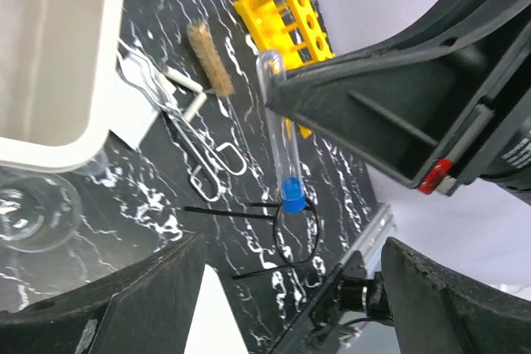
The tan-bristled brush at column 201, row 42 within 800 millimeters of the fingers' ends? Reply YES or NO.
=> YES
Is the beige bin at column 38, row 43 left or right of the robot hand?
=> left
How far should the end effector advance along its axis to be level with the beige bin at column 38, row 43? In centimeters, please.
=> 18.6
